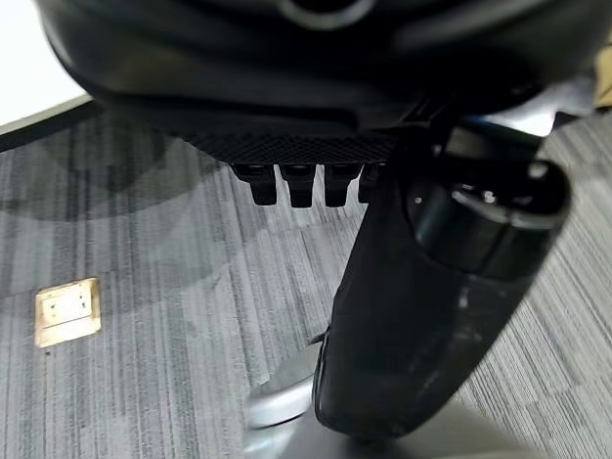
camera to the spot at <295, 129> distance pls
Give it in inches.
roughly 2.5 inches
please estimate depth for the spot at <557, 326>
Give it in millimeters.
roughly 621 millimeters
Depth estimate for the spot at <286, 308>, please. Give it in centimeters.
roughly 62.5 centimeters
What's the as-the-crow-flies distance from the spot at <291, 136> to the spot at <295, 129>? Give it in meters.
roughly 0.004 meters
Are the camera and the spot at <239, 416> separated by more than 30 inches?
no
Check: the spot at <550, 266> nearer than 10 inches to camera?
no
